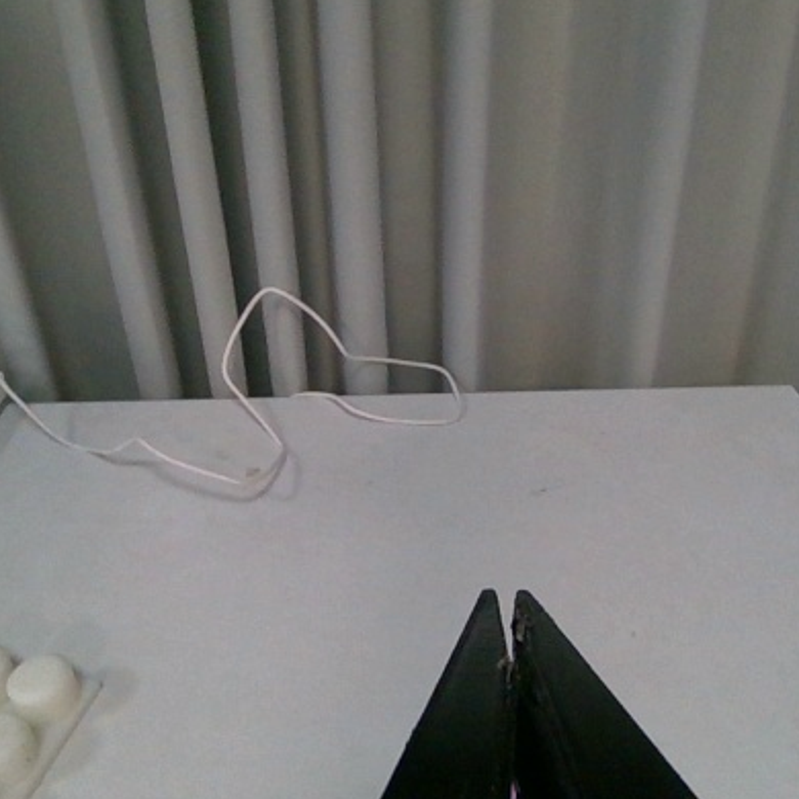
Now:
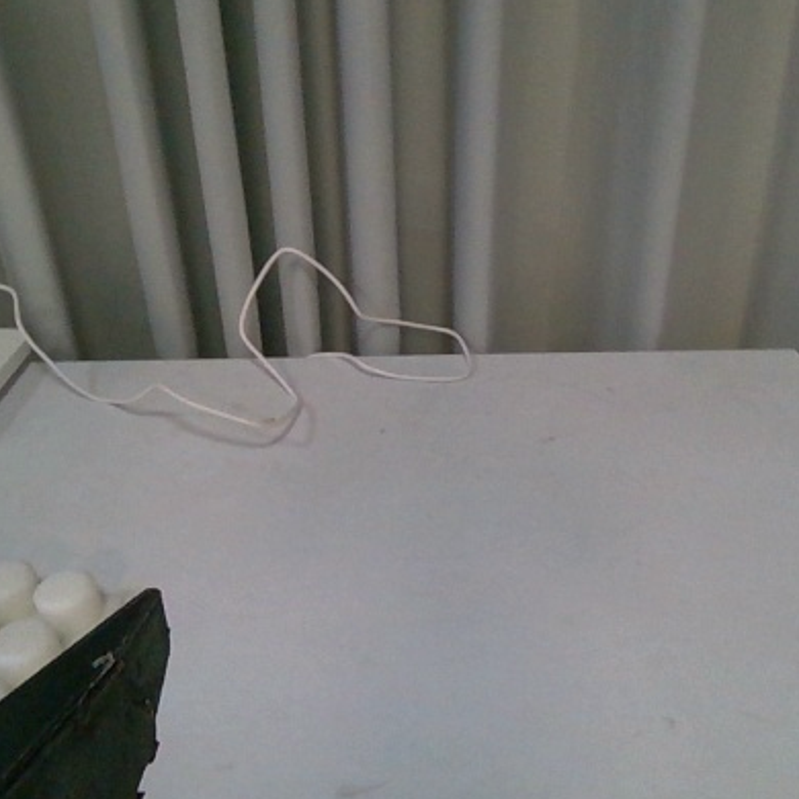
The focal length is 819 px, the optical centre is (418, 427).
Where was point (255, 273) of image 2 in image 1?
[237, 311]
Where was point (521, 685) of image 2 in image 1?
hidden
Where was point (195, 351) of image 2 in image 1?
[178, 387]
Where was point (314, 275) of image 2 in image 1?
[298, 314]
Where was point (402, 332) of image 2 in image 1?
[390, 370]
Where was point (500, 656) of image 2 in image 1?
hidden
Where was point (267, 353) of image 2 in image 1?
[251, 392]
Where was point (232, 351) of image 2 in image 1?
[215, 390]
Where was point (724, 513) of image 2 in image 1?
[721, 575]
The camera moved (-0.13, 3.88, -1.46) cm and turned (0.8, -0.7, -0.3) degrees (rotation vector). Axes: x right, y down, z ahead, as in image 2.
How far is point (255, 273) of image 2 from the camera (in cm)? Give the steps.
Match in image 1: (237, 311)
Lens distortion: small
With the camera's turn undone = (237, 311) rotated by (-0.8, 0.7, 0.3) degrees = (248, 322)
Parallax in y = 322 - 273 = 49 px
Pixels from centre = 322 - 427 = -105 px
Depth = (focal length * move down - pixels from centre * move ahead) / parallax = (819 * 3.88 - (-105) * (-1.46)) / 49 = (3177.72 - 153.3) / 49 = 3024.42 / 49 = 61.7 cm
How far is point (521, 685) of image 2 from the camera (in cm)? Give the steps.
Match in image 1: hidden, so can't triangulate
Depth ≈ 34.5 cm
